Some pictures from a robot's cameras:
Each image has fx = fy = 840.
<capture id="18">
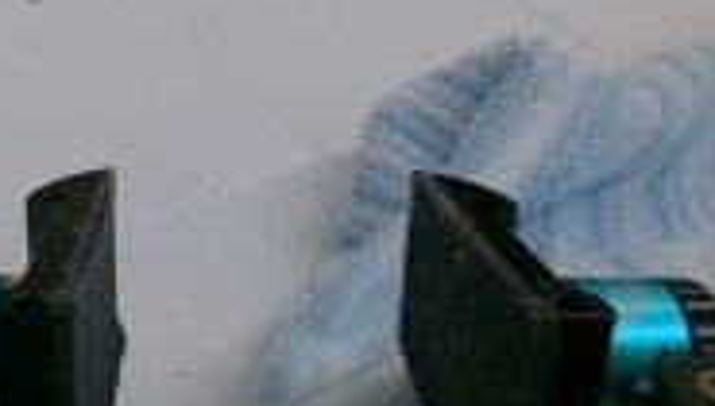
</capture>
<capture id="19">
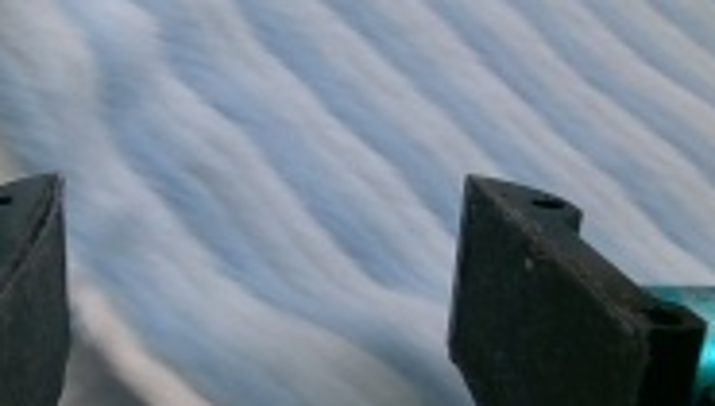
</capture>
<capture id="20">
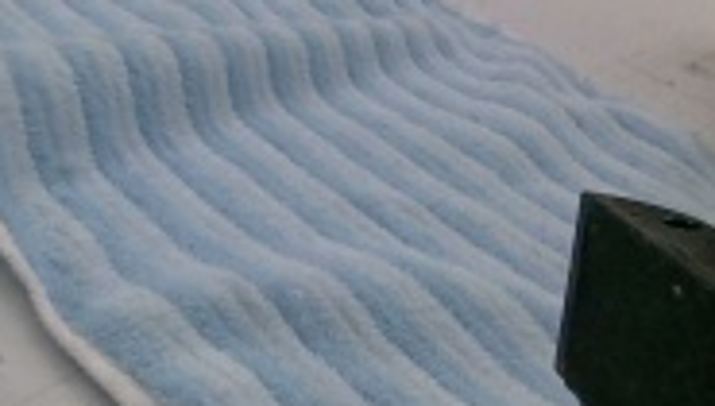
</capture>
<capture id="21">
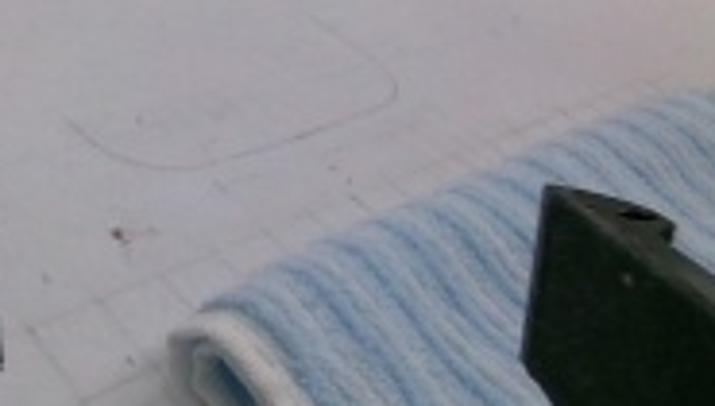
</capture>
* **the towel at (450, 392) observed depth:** 19.8 cm.
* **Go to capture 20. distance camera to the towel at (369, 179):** 26.5 cm.
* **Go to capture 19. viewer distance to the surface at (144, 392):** 11.0 cm.
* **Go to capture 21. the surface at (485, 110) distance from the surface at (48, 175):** 19.0 cm.
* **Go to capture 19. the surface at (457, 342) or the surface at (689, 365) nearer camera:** The surface at (689, 365).
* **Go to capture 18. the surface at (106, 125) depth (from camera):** 23.6 cm.
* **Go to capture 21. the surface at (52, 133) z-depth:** 24.7 cm.
